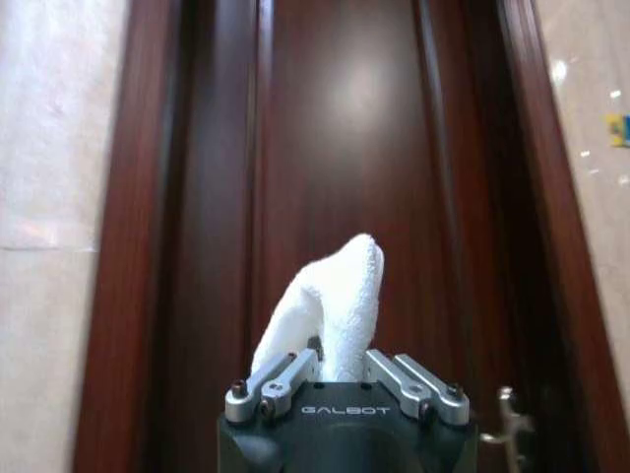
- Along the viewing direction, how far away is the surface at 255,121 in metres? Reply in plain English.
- Close to 0.680 m.
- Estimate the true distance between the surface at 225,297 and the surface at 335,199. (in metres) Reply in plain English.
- Straight line: 0.262 m.
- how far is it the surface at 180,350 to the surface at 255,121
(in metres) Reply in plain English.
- Somewhere around 0.368 m.
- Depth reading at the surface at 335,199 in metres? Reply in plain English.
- 0.674 m.
